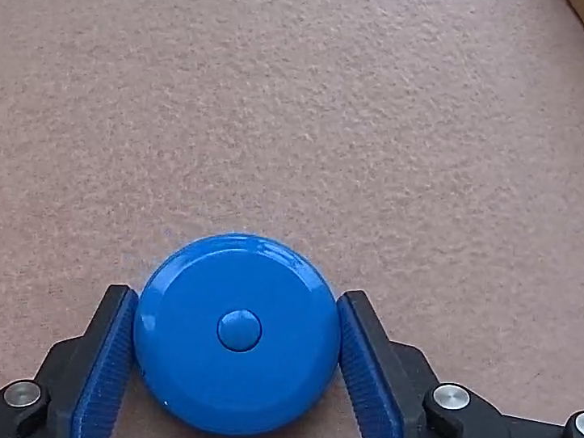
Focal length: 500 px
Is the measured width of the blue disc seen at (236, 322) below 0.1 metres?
Yes

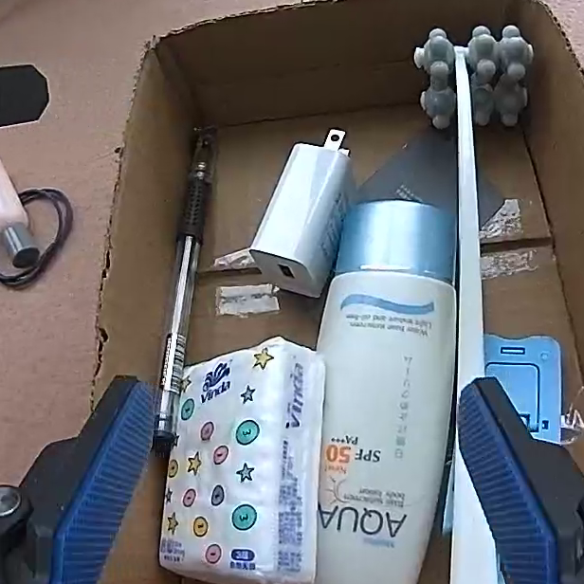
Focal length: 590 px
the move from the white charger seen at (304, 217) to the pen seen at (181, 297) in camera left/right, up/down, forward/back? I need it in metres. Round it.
Left: 0.05 metres / down: 0.03 metres / forward: 0.01 metres

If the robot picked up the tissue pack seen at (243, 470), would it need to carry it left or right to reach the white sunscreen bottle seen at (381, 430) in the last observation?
Right

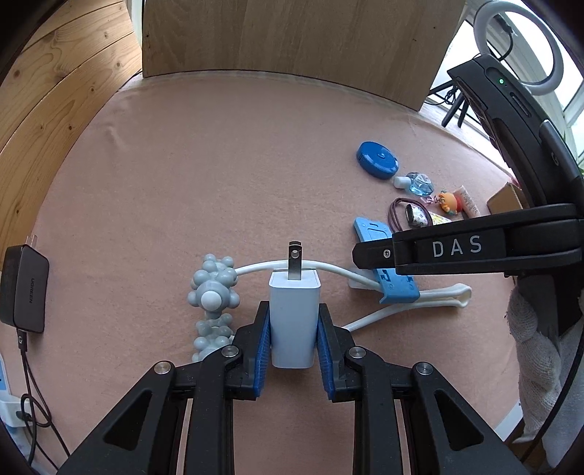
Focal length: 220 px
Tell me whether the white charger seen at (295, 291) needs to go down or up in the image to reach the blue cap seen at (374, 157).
Up

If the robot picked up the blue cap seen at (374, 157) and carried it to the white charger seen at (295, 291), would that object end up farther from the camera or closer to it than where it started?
Closer

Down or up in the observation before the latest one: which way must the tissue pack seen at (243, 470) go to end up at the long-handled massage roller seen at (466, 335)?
Up

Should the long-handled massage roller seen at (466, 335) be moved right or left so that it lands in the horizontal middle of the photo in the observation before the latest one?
Left

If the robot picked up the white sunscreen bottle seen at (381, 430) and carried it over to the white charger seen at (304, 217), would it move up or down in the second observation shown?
Up

